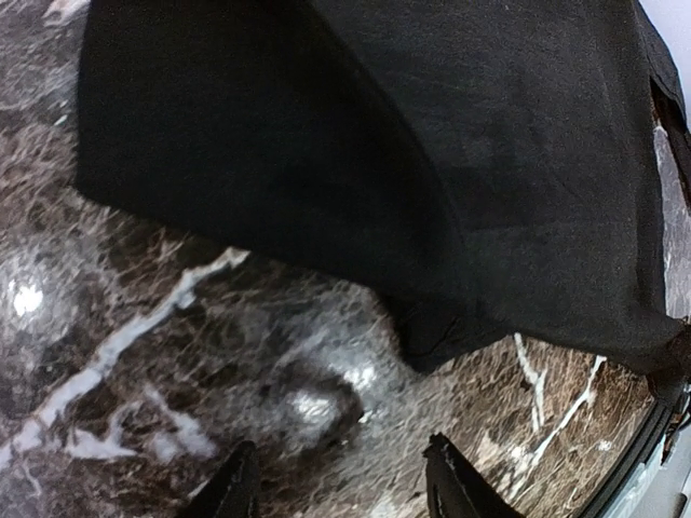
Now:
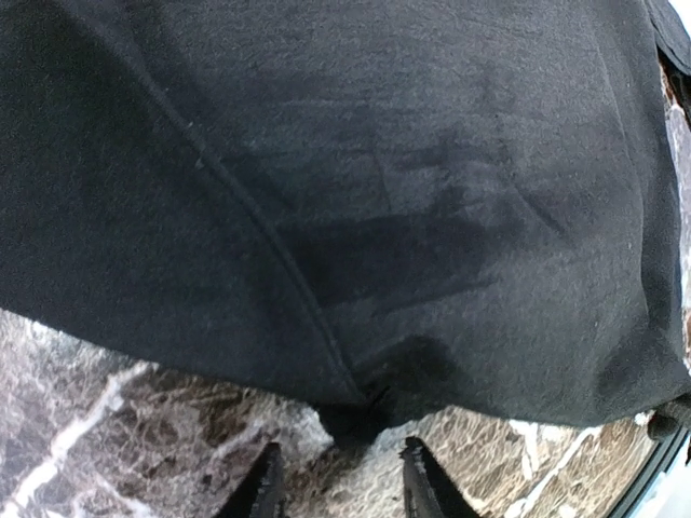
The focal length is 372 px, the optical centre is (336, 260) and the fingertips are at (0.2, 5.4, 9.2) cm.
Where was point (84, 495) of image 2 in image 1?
[126, 409]
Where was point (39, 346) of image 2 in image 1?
[111, 235]
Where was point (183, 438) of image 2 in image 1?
[249, 343]
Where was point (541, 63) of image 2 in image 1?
[555, 75]
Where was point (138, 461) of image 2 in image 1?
[197, 367]
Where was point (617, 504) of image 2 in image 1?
[603, 485]
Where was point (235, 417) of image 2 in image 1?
[302, 323]
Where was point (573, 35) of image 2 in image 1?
[581, 55]
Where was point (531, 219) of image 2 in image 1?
[559, 186]
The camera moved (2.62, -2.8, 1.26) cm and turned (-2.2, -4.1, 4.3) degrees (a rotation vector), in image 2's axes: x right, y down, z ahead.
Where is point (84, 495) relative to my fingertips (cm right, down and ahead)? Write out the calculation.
Match in image 1: (126, 409)
Lens distortion: too large to triangulate
Estimated depth ≈ 7.5 cm
Right of the camera ≈ -7.3 cm
Down from the camera ≈ 6.8 cm
From the fingertips = (right, down, depth) − fingertips = (-7.3, 6.8, 7.5) − (0.2, 5.4, 9.2) = (-7.5, 1.4, -1.7) cm
Would the fingertips close on that exact spot? no
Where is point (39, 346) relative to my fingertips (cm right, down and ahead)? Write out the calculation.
Match in image 1: (111, 235)
Lens distortion: too large to triangulate
Estimated depth ≈ 7.4 cm
Right of the camera ≈ -7.8 cm
Down from the camera ≈ 2.3 cm
From the fingertips = (right, down, depth) − fingertips = (-7.8, 2.3, 7.4) − (0.2, 5.4, 9.2) = (-8.0, -3.1, -1.8) cm
Would the fingertips close on that exact spot? no
